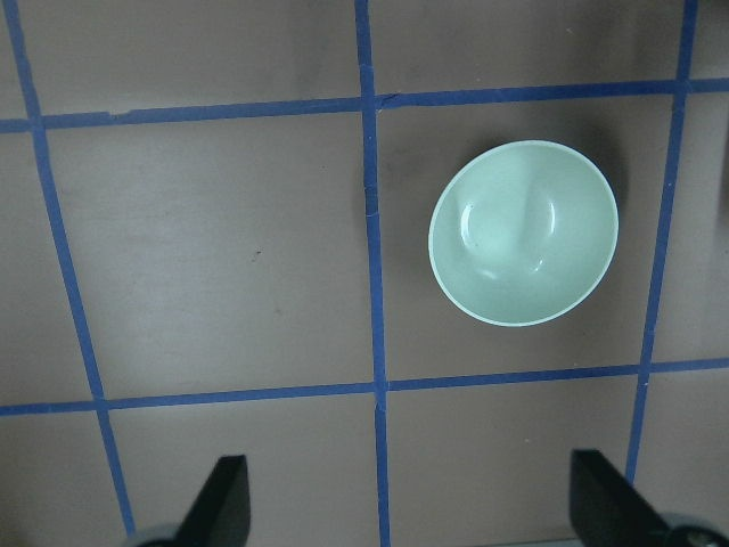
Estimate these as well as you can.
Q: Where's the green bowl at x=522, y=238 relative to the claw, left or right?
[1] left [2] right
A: [2] right
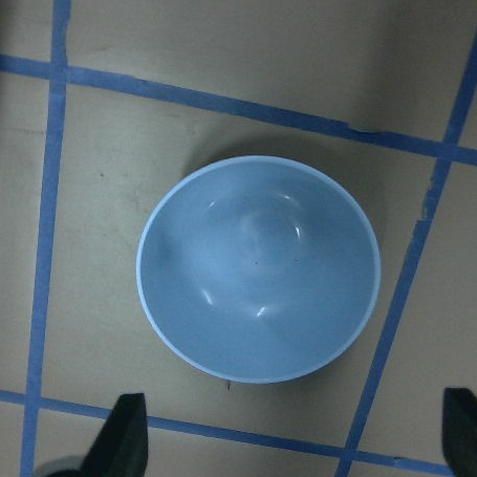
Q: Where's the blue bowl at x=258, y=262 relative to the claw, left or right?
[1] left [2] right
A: [1] left
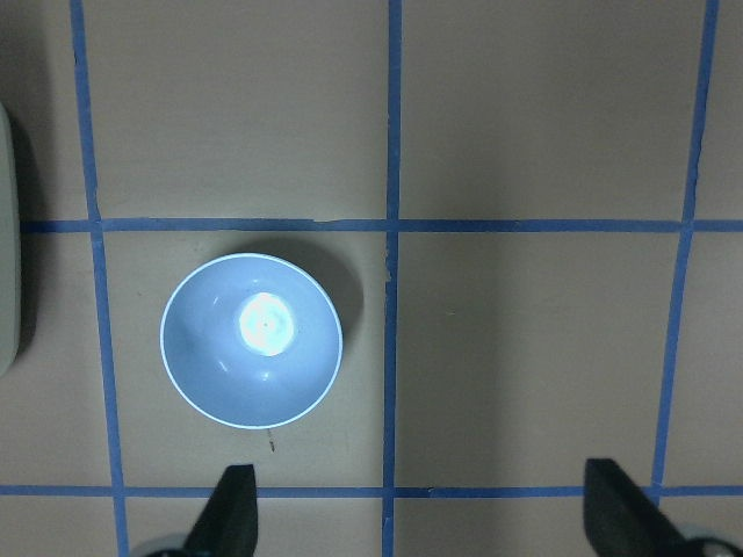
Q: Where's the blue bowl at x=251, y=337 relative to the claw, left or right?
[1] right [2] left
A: [2] left
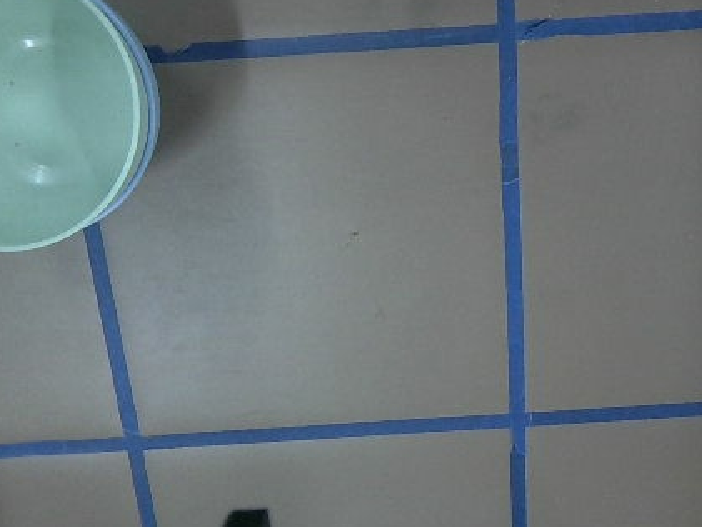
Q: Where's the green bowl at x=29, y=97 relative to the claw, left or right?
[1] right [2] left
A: [2] left
